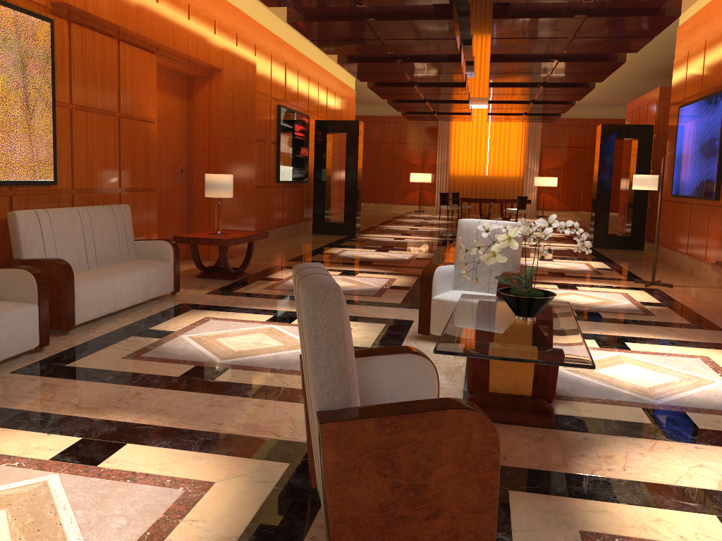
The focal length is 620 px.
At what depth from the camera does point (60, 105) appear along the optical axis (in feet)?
18.9

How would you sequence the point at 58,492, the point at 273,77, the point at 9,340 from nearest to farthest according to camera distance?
the point at 58,492 → the point at 9,340 → the point at 273,77

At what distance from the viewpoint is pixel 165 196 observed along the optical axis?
845 centimetres

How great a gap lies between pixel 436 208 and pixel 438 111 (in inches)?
266

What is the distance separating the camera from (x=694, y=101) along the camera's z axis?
9.26 m

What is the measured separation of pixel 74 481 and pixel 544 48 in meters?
8.69

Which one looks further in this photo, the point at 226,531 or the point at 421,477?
the point at 226,531

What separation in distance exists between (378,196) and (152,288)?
64.2 feet

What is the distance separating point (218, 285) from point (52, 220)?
2.25m

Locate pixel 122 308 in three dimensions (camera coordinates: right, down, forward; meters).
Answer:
(-2.11, 0.55, 5.52)

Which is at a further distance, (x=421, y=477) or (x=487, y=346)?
(x=487, y=346)

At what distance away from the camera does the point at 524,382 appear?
3.37 metres

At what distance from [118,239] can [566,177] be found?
2049cm

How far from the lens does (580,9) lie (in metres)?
7.50

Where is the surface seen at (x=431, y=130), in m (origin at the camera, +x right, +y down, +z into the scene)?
(2.78, -4.51, 24.51)

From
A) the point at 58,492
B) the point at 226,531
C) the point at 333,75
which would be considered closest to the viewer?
the point at 226,531

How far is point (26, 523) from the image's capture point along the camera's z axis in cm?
227

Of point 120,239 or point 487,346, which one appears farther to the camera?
point 120,239

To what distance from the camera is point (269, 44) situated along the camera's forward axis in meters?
11.1

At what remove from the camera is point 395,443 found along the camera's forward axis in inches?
73.6

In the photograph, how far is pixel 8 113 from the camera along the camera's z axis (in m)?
5.04

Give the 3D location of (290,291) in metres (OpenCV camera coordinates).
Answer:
(-0.78, 0.51, 6.96)

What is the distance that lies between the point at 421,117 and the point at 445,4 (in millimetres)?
12534
